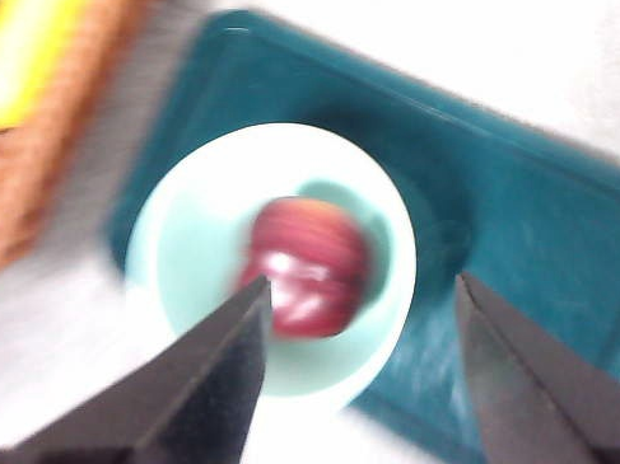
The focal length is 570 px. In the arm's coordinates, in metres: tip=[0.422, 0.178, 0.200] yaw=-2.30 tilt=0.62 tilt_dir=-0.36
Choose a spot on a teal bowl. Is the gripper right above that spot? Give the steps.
Teal bowl: pixel (190, 235)
Going straight down, the gripper lands at: (444, 283)
Offset right in the image ≈ -0.114 m
Offset up in the image ≈ 0.021 m
Image right, in the arm's axes = (cos(yaw), sin(yaw)) = (cos(-2.30), sin(-2.30)) = (-0.666, -0.746)
Image up, in the arm's axes = (-sin(yaw), cos(yaw)) = (0.746, -0.666)
Move = offset right * image right + offset up * image up = -0.114 * (-0.666, -0.746) + 0.021 * (0.746, -0.666) = (0.092, 0.071) m
New position = tip + move = (0.422, 0.178) + (0.092, 0.071) = (0.514, 0.249) m
Distance to move = sqrt(0.092^2 + 0.071^2) = 0.116 m
Lined up (within 0.02 m)? 0.116 >= 0.02, so no
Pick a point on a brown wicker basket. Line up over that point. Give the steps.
Brown wicker basket: pixel (3, 174)
Going straight down, the gripper lands at: (444, 283)
Offset right in the image ≈ -0.198 m
Offset up in the image ≈ 0.049 m
Image right, in the arm's axes = (cos(yaw), sin(yaw)) = (cos(-2.30), sin(-2.30)) = (-0.666, -0.746)
Image up, in the arm's axes = (-sin(yaw), cos(yaw)) = (0.746, -0.666)
Move = offset right * image right + offset up * image up = -0.198 * (-0.666, -0.746) + 0.049 * (0.746, -0.666) = (0.168, 0.115) m
New position = tip + move = (0.422, 0.178) + (0.168, 0.115) = (0.590, 0.293) m
Distance to move = sqrt(0.168^2 + 0.115^2) = 0.204 m
Lined up before the move (within 0.02 m)? 0.204 >= 0.02, so no
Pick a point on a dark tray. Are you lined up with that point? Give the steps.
Dark tray: pixel (577, 238)
Going straight down, the gripper lands at: (444, 283)
Offset right in the image ≈ 0.062 m
Offset up in the image ≈ 0.022 m
Image right, in the arm's axes = (cos(yaw), sin(yaw)) = (cos(-2.30), sin(-2.30)) = (-0.666, -0.746)
Image up, in the arm's axes = (-sin(yaw), cos(yaw)) = (0.746, -0.666)
Move = offset right * image right + offset up * image up = 0.062 * (-0.666, -0.746) + 0.022 * (0.746, -0.666) = (-0.025, -0.061) m
New position = tip + move = (0.422, 0.178) + (-0.025, -0.061) = (0.397, 0.117) m
Distance to move = sqrt((-0.025)^2 + (-0.061)^2) = 0.066 m
Lined up (within 0.02 m)? 0.066 >= 0.02, so no
